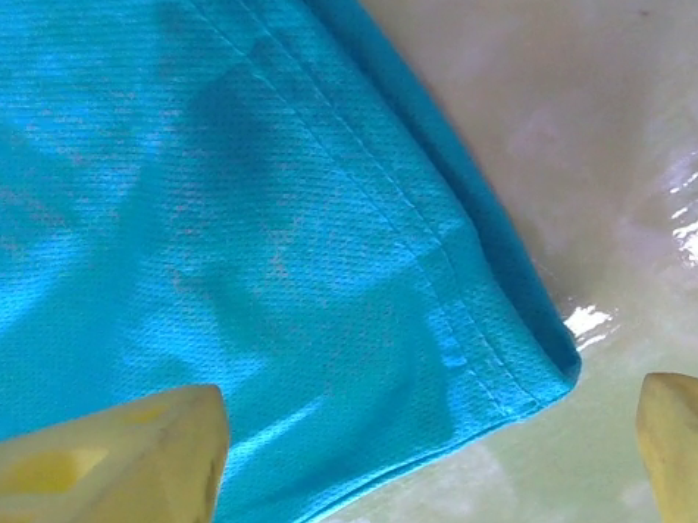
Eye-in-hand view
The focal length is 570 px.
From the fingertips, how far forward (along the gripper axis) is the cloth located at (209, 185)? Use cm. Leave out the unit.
4.1

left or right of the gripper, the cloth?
left

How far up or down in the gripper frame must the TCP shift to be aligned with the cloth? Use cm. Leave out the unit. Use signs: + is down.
-2.1

